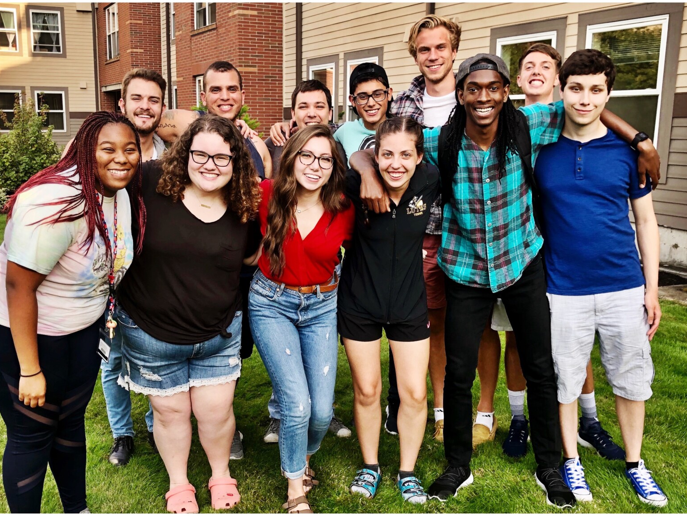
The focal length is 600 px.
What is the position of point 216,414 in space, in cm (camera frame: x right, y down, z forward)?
(-66, 81, 306)

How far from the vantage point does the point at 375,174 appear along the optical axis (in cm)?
308

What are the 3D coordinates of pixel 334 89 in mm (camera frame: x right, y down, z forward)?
(-202, -3553, 12610)

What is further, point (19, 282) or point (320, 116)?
point (320, 116)

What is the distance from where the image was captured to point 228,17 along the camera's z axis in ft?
47.9

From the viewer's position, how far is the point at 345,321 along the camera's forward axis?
3148mm

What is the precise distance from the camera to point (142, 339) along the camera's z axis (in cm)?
281

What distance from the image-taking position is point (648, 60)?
7565 millimetres

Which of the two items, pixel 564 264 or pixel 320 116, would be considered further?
pixel 320 116

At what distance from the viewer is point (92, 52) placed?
957 inches

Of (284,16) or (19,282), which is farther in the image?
(284,16)

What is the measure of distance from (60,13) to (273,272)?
25488 millimetres

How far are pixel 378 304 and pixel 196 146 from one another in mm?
1197

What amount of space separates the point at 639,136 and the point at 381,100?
1423 millimetres

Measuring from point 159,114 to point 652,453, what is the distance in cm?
367

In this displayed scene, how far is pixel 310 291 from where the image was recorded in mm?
3050

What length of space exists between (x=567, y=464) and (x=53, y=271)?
111 inches

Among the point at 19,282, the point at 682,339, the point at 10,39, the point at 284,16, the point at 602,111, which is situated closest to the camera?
the point at 19,282

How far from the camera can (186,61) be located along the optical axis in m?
17.6

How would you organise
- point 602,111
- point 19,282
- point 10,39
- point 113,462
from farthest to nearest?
1. point 10,39
2. point 113,462
3. point 602,111
4. point 19,282

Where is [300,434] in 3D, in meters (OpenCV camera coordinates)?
(-0.23, 0.91, 3.06)

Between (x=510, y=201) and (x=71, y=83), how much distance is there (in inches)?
996

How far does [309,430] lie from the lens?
10.7ft
